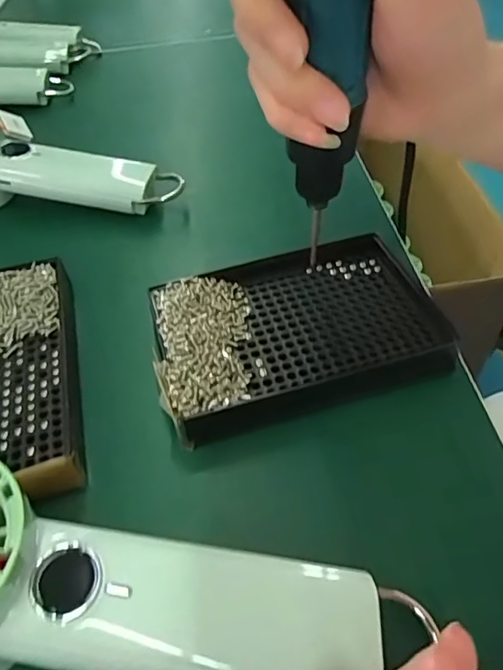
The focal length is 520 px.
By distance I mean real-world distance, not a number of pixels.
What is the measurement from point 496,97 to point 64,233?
271 mm

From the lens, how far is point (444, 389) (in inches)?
10.45

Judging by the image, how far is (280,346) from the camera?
265 millimetres

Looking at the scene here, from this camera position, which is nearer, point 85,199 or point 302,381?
point 302,381

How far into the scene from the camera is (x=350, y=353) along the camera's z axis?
0.856 feet

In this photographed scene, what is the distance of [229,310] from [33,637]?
0.166 m

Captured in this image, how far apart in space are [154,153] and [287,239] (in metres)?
0.199

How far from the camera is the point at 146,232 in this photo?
0.362 meters

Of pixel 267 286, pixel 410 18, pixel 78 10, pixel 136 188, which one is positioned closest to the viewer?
pixel 410 18

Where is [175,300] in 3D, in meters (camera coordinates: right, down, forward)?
(-0.040, -0.018, 0.269)

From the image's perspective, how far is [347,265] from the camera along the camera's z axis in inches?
11.91

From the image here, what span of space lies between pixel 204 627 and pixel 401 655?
64 mm

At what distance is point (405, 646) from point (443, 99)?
0.199 m

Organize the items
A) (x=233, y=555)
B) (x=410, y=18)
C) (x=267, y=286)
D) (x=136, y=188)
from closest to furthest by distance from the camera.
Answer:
(x=410, y=18) → (x=233, y=555) → (x=267, y=286) → (x=136, y=188)

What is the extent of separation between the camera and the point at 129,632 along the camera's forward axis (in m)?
0.160

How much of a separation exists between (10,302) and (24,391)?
0.196 ft

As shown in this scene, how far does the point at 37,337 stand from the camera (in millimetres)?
271

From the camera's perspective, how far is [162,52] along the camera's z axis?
571 millimetres

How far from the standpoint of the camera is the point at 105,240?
0.353 m

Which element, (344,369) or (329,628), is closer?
(329,628)

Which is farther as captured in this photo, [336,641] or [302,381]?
[302,381]

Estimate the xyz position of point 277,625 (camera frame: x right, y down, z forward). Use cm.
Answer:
(0.8, 9.2, 17.0)

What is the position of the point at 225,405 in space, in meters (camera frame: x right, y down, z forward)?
(-0.012, 0.031, 0.232)
